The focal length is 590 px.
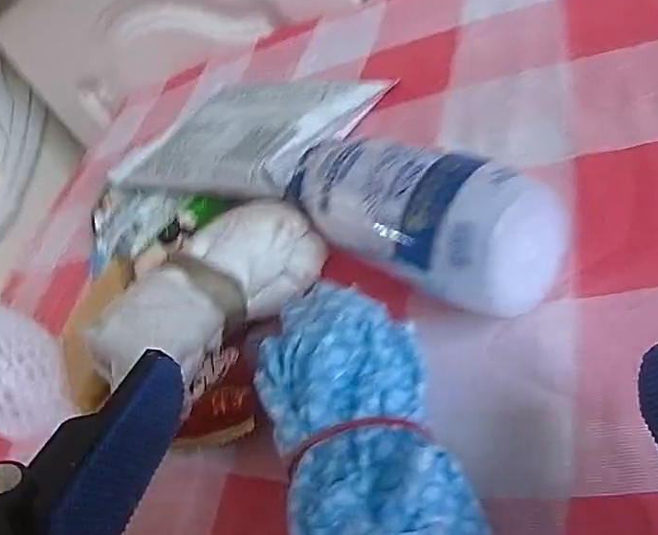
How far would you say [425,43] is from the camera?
0.28 meters

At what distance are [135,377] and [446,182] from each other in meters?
0.09

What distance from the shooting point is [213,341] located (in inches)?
7.46

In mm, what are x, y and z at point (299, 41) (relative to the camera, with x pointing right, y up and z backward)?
(-22, 149, -371)

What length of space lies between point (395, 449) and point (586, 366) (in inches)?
2.28

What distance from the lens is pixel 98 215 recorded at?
1.104 feet

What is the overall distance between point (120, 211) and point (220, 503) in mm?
188

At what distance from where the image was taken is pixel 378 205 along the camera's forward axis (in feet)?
0.54

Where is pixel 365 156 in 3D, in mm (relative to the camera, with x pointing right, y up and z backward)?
(11, 34, -177)

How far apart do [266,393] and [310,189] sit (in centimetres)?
7.5

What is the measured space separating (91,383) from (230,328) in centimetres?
10.2

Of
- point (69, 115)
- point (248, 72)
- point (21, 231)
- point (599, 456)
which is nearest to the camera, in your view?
point (599, 456)

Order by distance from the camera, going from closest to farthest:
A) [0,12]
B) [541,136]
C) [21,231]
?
[541,136]
[0,12]
[21,231]

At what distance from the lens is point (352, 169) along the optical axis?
0.584ft

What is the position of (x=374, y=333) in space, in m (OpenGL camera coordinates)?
(0.011, -0.017, -0.150)

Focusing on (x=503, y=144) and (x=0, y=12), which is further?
(x=0, y=12)

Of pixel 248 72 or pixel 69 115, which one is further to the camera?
pixel 69 115

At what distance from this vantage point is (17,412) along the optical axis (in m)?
0.26

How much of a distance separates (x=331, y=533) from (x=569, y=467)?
6.2cm

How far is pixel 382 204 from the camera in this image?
0.538 ft

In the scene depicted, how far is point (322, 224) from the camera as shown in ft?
0.62

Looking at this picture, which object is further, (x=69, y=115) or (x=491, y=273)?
(x=69, y=115)

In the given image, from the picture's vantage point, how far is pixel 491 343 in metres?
0.17
